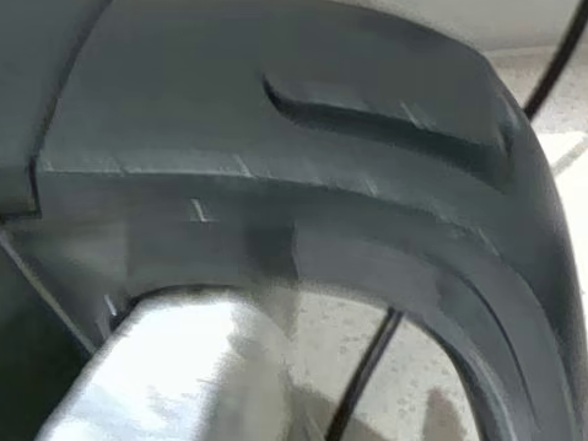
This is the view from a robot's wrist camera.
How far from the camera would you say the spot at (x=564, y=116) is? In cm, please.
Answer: 36.7
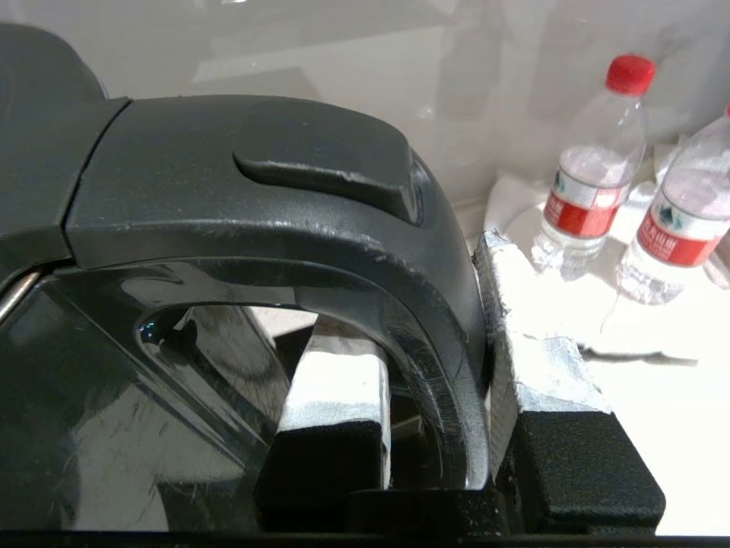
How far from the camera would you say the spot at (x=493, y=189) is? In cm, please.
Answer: 53.5
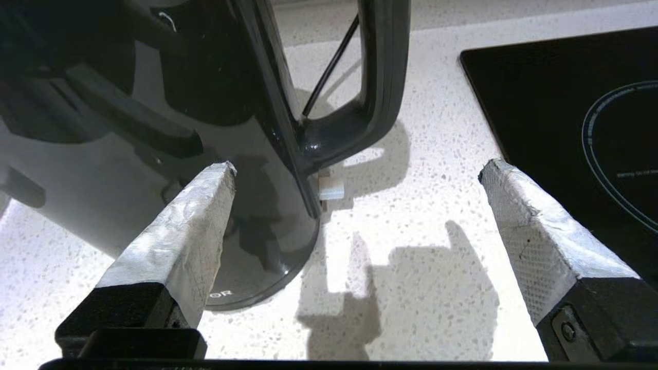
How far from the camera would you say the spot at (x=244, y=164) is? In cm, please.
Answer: 15.9
